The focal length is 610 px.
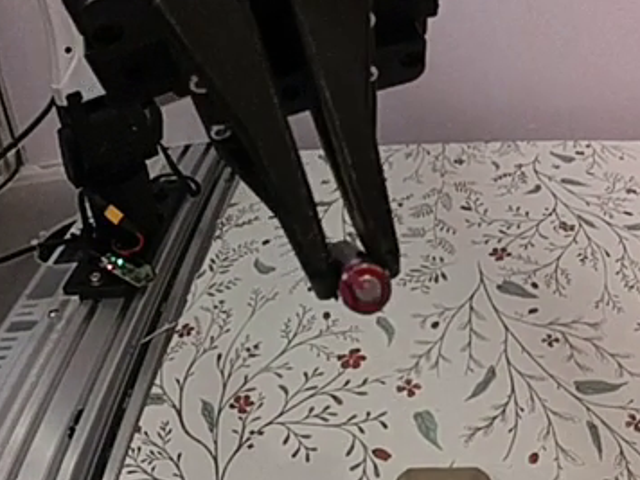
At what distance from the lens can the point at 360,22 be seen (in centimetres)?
12.9

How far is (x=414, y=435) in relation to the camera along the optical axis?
1.090 ft

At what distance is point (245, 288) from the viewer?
479 mm

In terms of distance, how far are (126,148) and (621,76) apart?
0.571m

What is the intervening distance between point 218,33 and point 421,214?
432mm

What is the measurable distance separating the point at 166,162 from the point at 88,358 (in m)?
0.328

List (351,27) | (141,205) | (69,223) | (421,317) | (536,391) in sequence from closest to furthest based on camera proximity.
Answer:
(351,27), (536,391), (421,317), (141,205), (69,223)

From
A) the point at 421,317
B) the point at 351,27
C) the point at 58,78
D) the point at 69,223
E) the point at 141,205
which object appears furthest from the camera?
the point at 69,223

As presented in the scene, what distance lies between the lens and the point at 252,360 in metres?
0.403

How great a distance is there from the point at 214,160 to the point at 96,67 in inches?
21.79

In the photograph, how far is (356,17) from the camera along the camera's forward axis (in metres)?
0.129

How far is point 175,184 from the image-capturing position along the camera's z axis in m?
0.640

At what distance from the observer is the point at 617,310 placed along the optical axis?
40.1 cm

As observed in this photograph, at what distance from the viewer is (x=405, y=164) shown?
64.2 centimetres

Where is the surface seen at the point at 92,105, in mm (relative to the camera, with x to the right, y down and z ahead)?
(-184, -109, 465)

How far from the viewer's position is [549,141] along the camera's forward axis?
2.163ft

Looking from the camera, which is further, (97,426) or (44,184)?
(44,184)

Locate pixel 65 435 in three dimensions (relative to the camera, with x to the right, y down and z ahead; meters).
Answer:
(-0.167, 0.124, 0.362)

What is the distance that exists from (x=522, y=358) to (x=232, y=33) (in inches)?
12.24

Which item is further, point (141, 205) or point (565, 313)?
point (141, 205)

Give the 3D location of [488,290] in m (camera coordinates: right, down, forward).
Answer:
(0.124, 0.037, 0.439)

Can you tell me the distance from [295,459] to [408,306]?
0.152 metres
